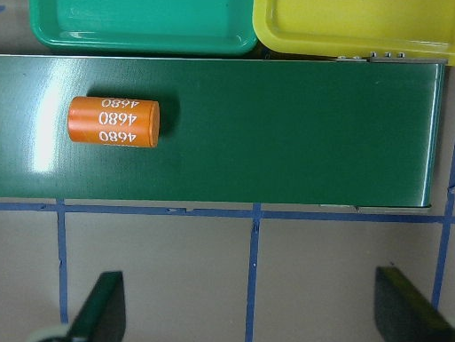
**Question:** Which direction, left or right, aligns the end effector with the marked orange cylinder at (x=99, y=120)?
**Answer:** Hmm, left.

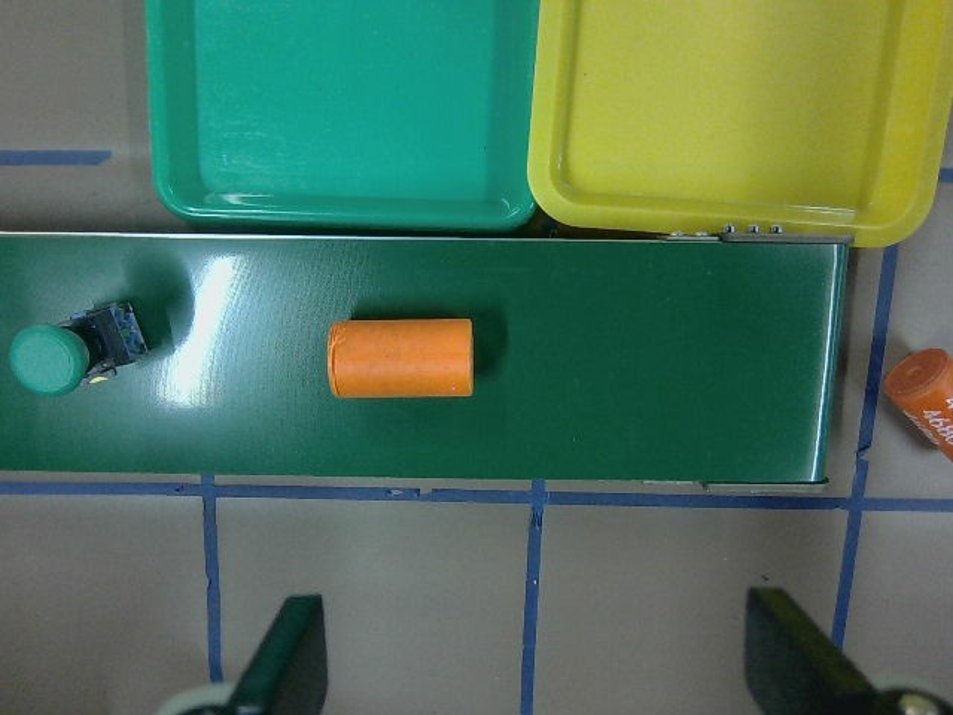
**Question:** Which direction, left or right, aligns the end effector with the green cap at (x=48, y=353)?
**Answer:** Hmm, left.

